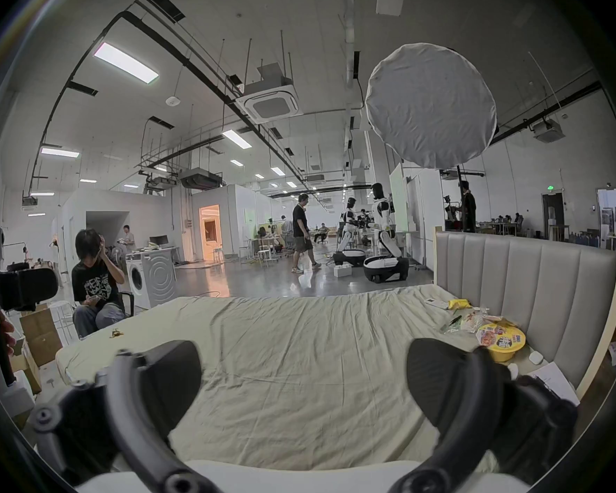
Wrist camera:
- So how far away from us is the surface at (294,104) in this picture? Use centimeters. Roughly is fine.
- 306 centimeters
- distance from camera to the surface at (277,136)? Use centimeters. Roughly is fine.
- 749 centimeters
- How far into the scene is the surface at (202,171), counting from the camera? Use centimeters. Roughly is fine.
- 625 centimeters
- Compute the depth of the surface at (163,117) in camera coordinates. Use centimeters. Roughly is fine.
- 447 centimeters
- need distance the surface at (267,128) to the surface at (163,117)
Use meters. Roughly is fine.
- 4.03 meters
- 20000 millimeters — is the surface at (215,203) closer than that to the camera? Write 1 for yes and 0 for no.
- 1
